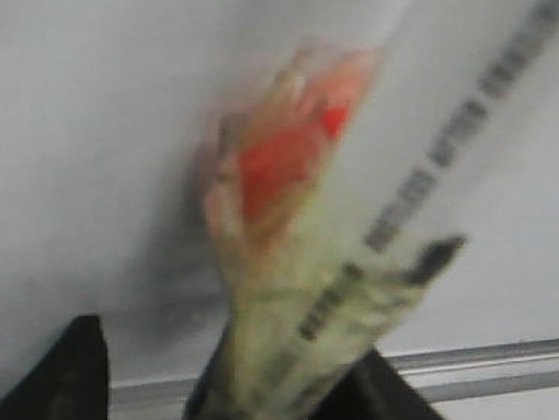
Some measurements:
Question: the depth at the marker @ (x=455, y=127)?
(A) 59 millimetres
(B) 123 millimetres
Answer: A

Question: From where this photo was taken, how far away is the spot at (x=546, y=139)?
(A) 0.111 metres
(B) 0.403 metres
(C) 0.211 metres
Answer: A

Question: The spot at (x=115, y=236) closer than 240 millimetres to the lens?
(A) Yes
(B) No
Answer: A

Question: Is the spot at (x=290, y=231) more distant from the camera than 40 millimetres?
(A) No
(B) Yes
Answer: B

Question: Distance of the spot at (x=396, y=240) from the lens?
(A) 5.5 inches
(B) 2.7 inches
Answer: B

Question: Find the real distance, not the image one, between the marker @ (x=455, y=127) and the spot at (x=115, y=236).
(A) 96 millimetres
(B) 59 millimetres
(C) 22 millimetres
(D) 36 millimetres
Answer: B

